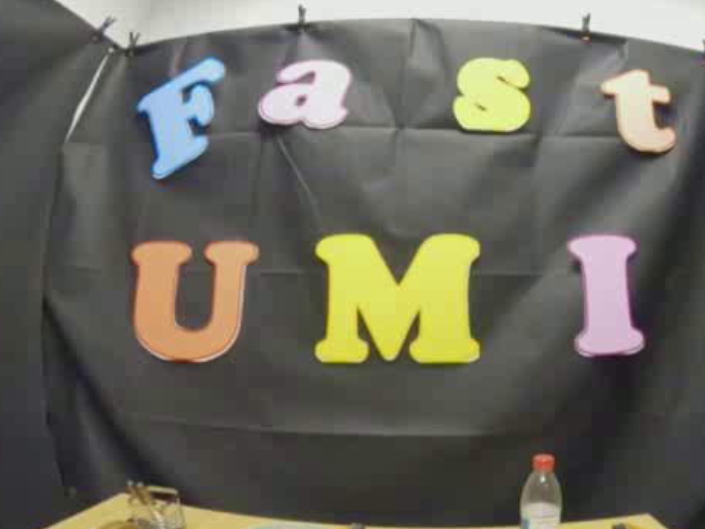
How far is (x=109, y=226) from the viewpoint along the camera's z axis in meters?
1.18

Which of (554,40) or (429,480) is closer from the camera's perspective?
(429,480)

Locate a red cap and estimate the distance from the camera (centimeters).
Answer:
[543, 463], 62.7 centimeters

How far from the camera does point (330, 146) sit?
3.844 feet

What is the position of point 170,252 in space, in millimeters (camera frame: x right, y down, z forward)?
(-453, -43, 1154)

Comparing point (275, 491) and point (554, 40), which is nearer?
point (275, 491)

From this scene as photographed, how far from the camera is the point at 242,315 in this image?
1.10 metres

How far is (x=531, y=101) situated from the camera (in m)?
1.14

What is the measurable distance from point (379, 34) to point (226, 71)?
1.438 ft

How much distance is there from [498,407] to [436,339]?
215 millimetres

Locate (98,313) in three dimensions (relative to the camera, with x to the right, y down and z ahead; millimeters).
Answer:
(-657, 114, 1119)

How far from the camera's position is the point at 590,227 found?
1.03 metres

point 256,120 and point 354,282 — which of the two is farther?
point 256,120

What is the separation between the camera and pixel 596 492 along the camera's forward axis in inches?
35.61

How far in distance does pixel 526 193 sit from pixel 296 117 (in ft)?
2.01

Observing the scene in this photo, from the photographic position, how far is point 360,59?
4.043ft

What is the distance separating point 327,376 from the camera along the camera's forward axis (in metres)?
1.04

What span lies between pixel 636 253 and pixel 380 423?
0.72 metres
